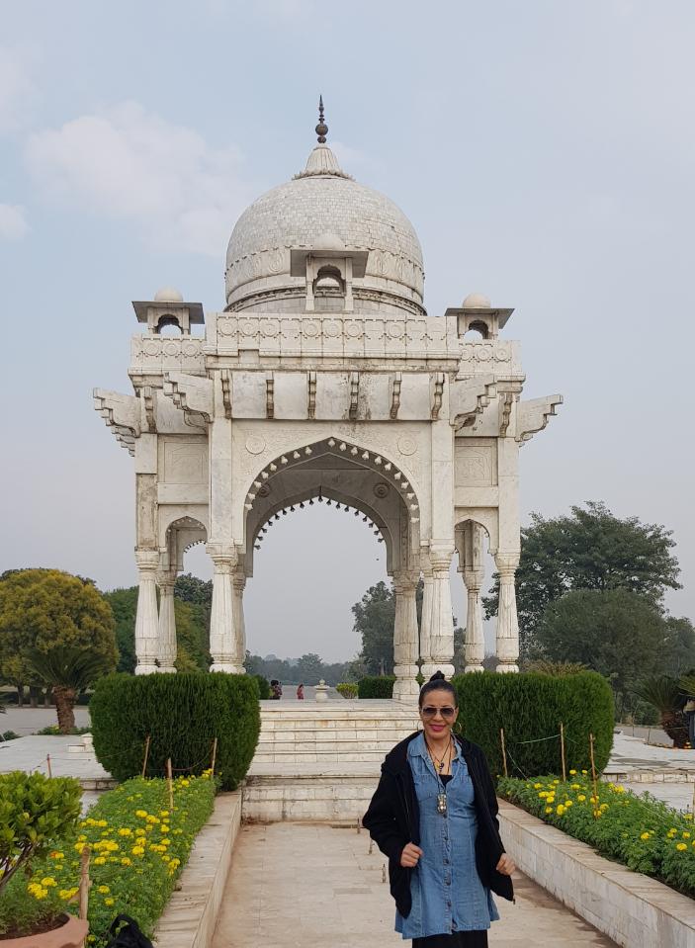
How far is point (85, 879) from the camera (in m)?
4.211
